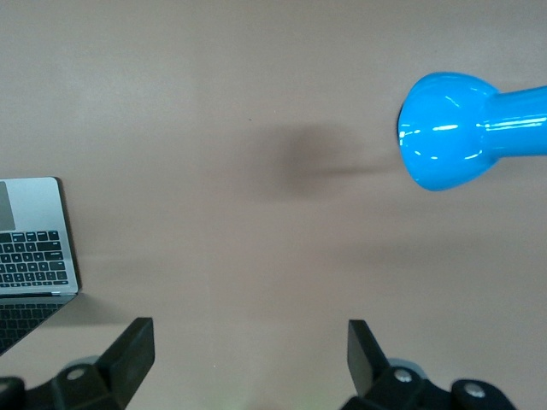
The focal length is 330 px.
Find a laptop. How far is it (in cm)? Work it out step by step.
Position in the image: (38, 272)
Edges: (39, 178), (39, 324)
Span in pixels = 324 - 178 = 146 px
Actual span ~ 23.4 cm
Depth = focal length * actual span / span in pixels = 330 * 23.4 / 146 = 52.9 cm
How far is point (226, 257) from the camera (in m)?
0.59
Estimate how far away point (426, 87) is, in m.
0.31
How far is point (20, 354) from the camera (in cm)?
62.8
